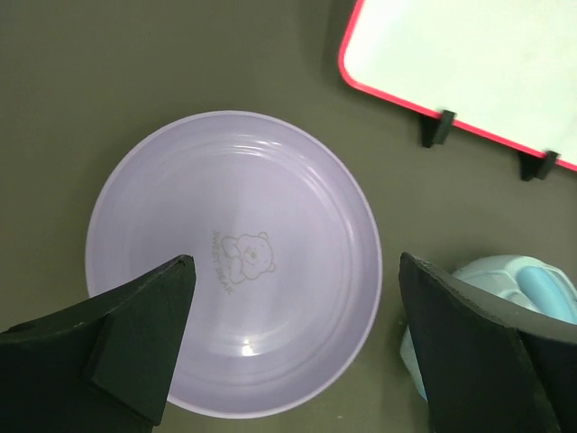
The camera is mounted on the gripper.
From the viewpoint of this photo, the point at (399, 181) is 0.334m away.
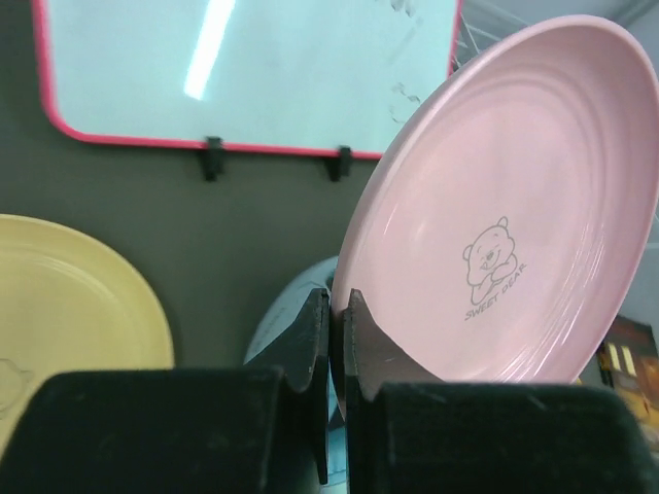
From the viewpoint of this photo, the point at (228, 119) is 0.351m away.
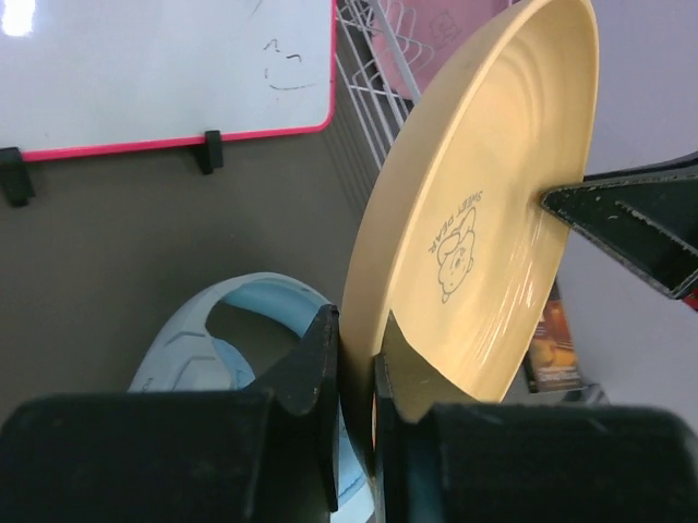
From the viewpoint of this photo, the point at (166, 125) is 0.325m away.
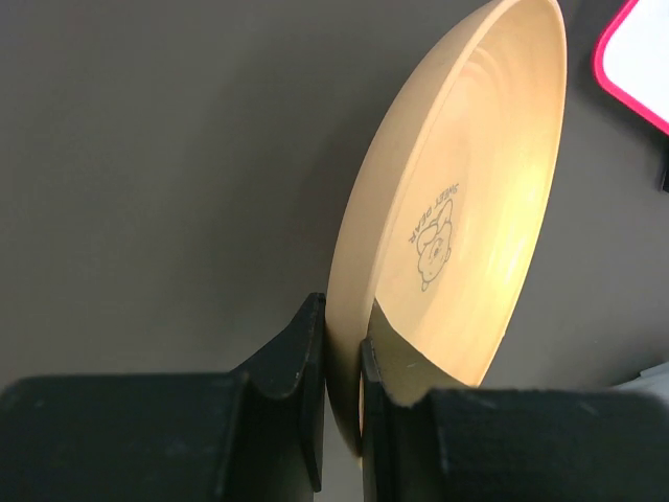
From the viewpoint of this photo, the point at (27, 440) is 0.031m away.
